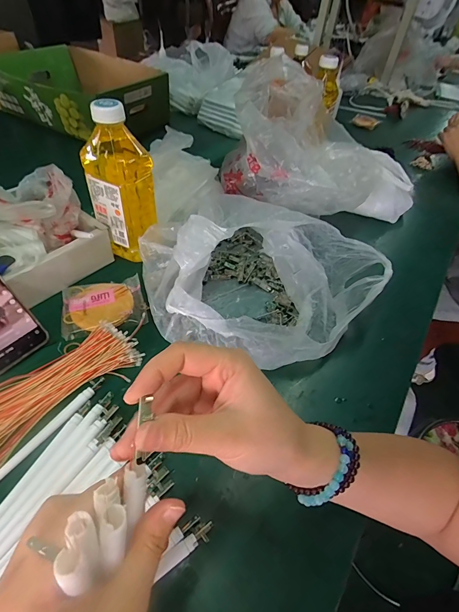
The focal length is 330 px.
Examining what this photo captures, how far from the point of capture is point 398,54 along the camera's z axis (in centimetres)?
127.0

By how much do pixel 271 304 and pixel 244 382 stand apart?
312mm

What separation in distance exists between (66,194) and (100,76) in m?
0.811

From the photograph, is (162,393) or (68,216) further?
(68,216)

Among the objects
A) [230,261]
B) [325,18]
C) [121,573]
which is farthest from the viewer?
[325,18]

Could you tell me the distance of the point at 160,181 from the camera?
617mm

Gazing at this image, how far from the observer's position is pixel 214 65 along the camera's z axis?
44.34 inches

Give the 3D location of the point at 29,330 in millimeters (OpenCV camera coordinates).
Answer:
(-249, 31, 416)

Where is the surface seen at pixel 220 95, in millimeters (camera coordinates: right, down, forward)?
(-25, -624, 985)

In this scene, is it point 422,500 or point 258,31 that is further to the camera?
point 258,31

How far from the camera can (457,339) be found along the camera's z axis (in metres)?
1.075

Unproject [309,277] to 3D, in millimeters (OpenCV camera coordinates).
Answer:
(117, -42, 489)

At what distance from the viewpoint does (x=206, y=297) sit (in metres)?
0.510

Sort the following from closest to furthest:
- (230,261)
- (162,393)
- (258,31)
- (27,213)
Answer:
(162,393), (27,213), (230,261), (258,31)

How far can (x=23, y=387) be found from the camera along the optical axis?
0.369 metres

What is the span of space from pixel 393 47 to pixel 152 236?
53.61 inches

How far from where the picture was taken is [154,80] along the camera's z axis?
92.5 cm

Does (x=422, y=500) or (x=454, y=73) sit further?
(x=454, y=73)

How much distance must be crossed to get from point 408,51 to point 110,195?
1.452 metres

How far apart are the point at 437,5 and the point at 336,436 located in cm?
172.0

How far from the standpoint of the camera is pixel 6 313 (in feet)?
1.327

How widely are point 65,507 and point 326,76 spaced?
885 mm

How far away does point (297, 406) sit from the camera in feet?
1.300
